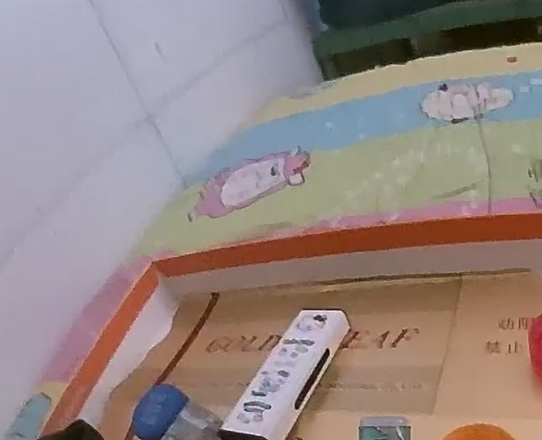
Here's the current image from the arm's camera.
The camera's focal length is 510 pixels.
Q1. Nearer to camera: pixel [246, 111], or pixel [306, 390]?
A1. pixel [306, 390]

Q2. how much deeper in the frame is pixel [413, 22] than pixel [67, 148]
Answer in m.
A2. 0.417

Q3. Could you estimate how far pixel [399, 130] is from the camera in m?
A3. 0.418

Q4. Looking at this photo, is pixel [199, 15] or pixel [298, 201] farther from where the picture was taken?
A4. pixel [199, 15]

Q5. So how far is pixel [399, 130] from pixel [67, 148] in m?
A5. 0.288

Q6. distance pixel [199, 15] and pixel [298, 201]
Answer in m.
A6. 0.393

